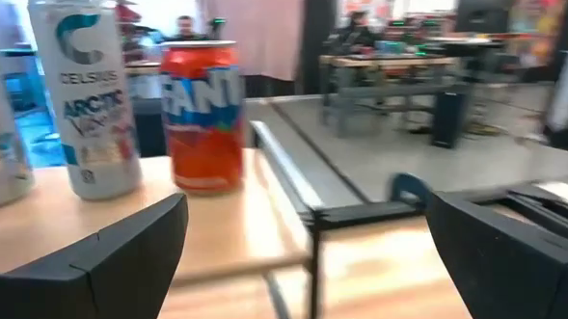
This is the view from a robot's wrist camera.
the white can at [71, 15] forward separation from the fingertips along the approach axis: 12.9 centimetres
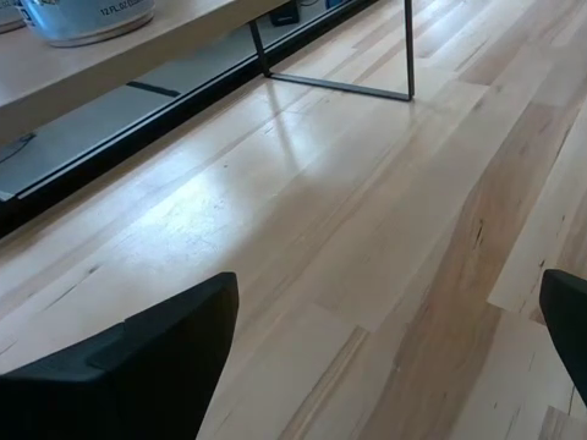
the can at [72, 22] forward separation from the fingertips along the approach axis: 9.3 centimetres
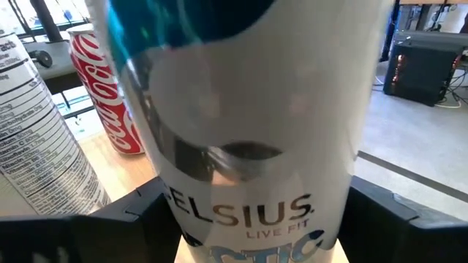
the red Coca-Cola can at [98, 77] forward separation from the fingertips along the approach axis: 10.0 centimetres
